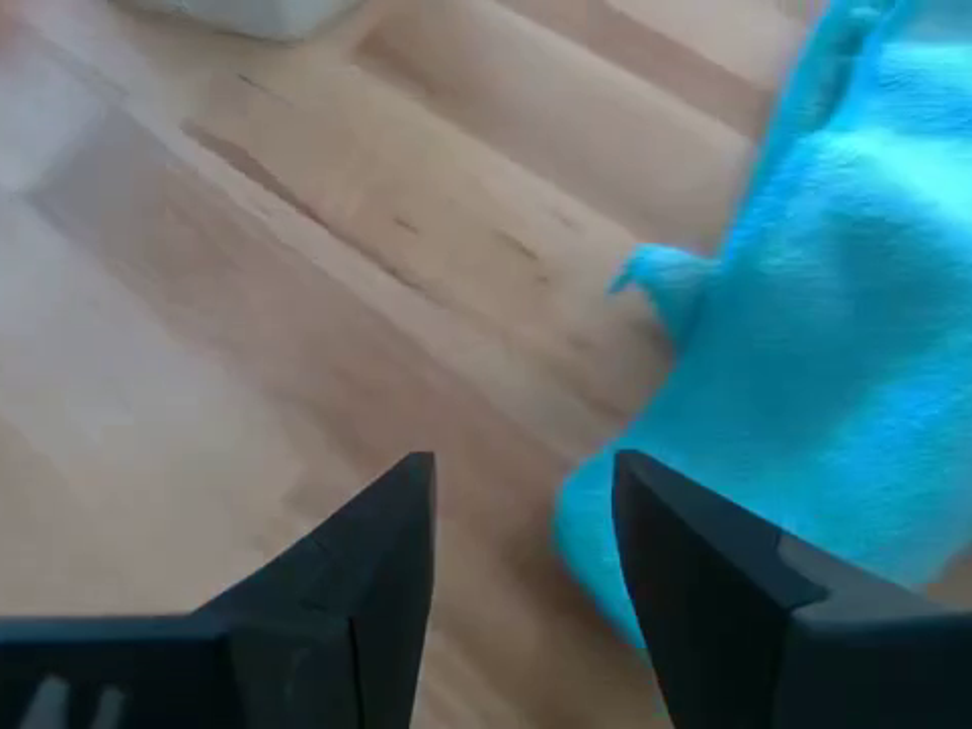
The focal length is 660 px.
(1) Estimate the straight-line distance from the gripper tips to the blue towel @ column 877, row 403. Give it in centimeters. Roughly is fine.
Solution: 7 centimetres from the fingertips.
